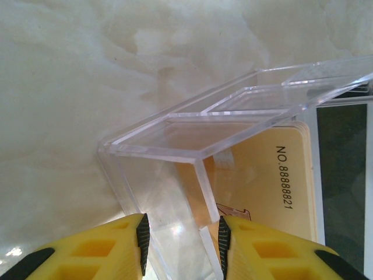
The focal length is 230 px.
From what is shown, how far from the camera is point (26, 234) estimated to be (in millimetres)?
84

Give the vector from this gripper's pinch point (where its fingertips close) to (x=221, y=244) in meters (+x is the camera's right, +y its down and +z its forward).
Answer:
(0.014, 0.005, -0.007)

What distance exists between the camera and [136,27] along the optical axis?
0.294 feet

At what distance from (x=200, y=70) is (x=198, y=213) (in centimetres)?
7.2

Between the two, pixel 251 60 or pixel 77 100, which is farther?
pixel 251 60

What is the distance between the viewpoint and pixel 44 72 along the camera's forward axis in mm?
77

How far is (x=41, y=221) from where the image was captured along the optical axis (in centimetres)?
8.5

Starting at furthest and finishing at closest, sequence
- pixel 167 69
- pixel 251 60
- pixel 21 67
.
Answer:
pixel 251 60 > pixel 167 69 > pixel 21 67

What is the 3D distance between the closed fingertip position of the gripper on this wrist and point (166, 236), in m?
0.029

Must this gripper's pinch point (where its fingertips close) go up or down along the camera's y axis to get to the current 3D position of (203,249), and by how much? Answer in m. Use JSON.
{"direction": "down", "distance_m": 0.028}

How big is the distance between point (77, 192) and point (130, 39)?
64 millimetres

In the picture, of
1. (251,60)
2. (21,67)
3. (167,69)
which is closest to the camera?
(21,67)

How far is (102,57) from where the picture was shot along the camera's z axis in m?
0.085

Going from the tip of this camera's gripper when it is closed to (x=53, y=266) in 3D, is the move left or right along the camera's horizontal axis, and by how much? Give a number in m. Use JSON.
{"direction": "left", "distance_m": 0.032}

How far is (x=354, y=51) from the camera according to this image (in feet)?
0.580

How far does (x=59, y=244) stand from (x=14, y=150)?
3.6 centimetres

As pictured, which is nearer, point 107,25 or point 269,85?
point 107,25

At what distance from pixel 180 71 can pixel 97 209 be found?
70 millimetres

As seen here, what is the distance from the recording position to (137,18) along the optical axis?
0.292 ft

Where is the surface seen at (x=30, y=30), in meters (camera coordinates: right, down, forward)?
(-0.049, -0.036, 0.073)

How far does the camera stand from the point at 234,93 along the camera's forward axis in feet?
0.398

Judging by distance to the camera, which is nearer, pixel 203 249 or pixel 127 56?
pixel 127 56

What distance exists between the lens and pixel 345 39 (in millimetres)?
167

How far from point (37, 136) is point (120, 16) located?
0.053m

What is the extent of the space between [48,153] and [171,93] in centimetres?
5.5

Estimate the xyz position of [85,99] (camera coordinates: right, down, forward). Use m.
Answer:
(-0.036, -0.016, 0.085)

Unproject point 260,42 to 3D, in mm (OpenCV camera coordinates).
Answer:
(43, -55, 125)
